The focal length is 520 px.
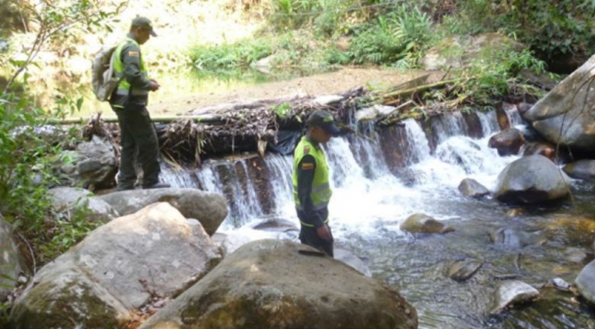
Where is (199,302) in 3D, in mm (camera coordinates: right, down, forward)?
(-527, 738, 2773)

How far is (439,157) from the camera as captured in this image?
983 cm

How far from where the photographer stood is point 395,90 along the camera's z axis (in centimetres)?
1052

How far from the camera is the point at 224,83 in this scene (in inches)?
562

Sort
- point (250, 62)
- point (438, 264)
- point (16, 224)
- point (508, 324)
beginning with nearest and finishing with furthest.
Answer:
point (16, 224) → point (508, 324) → point (438, 264) → point (250, 62)

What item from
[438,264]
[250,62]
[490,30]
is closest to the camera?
[438,264]

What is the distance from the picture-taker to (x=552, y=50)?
12516mm

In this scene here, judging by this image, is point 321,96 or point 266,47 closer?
point 321,96

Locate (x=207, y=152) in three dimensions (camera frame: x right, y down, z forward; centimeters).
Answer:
(-139, -18, 805)

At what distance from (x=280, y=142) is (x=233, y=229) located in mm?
1862

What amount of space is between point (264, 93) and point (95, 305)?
8.66 m

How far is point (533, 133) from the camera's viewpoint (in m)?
10.1

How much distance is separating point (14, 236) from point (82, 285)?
1.04 m

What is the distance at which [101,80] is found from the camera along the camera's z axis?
5668 mm

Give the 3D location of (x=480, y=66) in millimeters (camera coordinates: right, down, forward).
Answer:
(4104, -2212, 11633)

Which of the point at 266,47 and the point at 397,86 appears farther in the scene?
the point at 266,47

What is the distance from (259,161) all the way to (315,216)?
3.97m

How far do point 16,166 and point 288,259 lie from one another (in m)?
2.26

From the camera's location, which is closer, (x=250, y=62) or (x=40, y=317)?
(x=40, y=317)

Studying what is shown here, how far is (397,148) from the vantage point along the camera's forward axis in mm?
9578

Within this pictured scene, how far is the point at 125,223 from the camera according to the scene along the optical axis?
411 cm

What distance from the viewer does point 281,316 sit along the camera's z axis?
8.62ft

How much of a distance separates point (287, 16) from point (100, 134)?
12.6 metres
